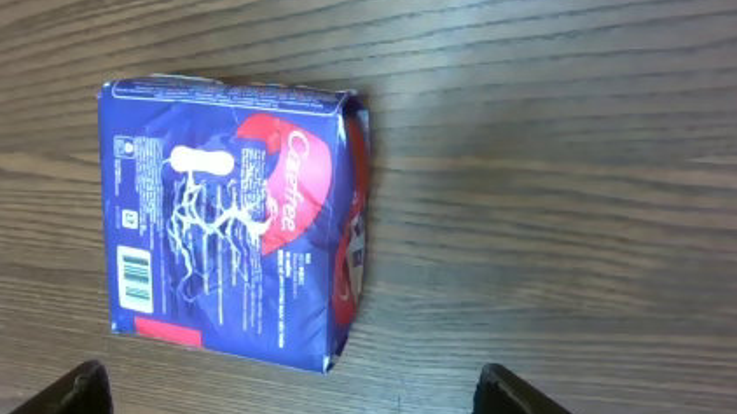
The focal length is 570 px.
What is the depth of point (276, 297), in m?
0.247
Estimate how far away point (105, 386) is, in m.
0.095
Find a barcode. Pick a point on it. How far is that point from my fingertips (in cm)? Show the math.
Where the fingertips would meet: pixel (287, 395), depth ≈ 9.5 cm
Barcode: pixel (137, 285), depth ≈ 27.3 cm
Forward = object depth − fingertip depth = 27.3 − 9.5 = 17.8 cm
Right of the fingertips ≈ -7.3 cm
Down from the fingertips ≈ 1.2 cm
Straight-line distance = √(forward² + right² + down²) = √(17.8² + (-7.3)² + 1.2²) = 19.3 cm
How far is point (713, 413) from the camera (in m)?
0.257
